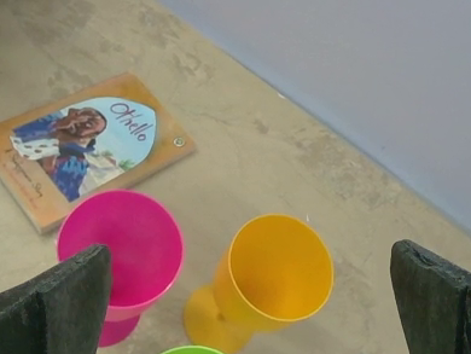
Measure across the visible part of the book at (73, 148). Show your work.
Actual size ≈ 19.8 cm
Edges: (5, 185), (159, 102)
Size in pixels = √((159 - 5)² + (185 - 102)²) = 175 px
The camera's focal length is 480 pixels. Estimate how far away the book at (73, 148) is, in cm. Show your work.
Distance from the camera = focal length × actual size / size in pixels = 480 × 19.8 / 175 = 54.3 cm
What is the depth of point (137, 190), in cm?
51.8
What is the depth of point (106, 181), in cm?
50.0
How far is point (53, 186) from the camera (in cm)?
47.8
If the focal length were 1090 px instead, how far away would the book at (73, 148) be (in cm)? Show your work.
Distance from the camera = focal length × actual size / size in pixels = 1090 × 19.8 / 175 = 123.3 cm
